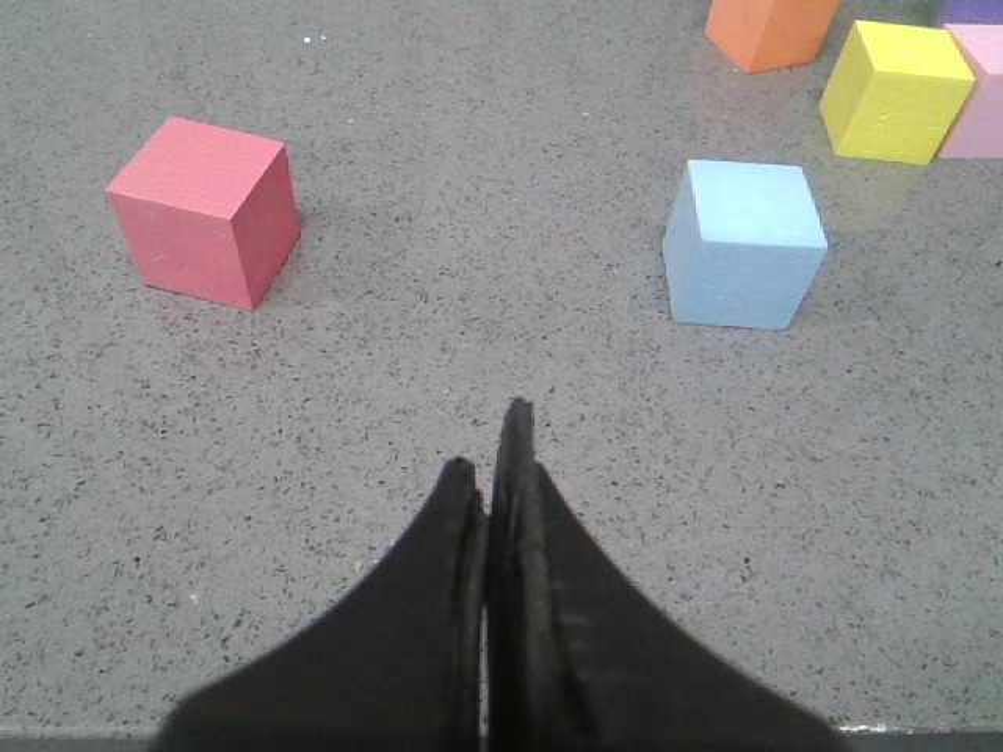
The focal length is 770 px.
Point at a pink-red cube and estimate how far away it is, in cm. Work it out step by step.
Location: (204, 202)
Endpoints: (107, 188), (298, 233)
Size in the image = √((298 − 107)² + (233 − 188)²) = 196 px
Real size ≈ 9.4 cm
Distance from the camera = focal length × real size / size in the image = 770 × 9.4 / 196 = 36.9 cm
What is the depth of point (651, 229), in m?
0.45
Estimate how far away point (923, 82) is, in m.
0.46
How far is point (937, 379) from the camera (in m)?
0.38
